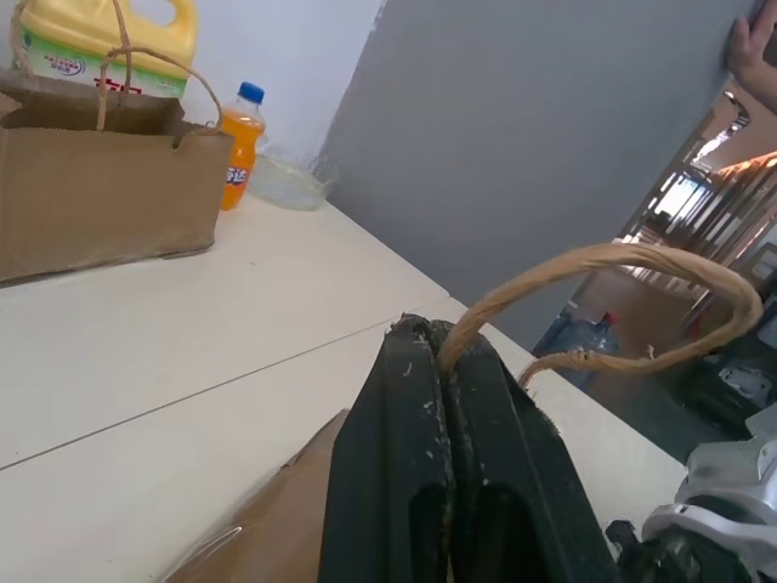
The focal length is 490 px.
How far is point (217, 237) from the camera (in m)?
0.552
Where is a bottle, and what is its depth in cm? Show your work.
Pixel: (244, 122)
Edge pixels: (242, 194), (244, 83)
Span in the image = sqrt((244 - 242)^2 + (194 - 83)^2) = 111 px
Actual span ≈ 13.3 cm
Distance from the camera = focal length * actual span / span in the image = 490 * 13.3 / 111 = 58.7 cm
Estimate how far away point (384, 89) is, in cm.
82.8
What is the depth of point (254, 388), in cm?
37.6
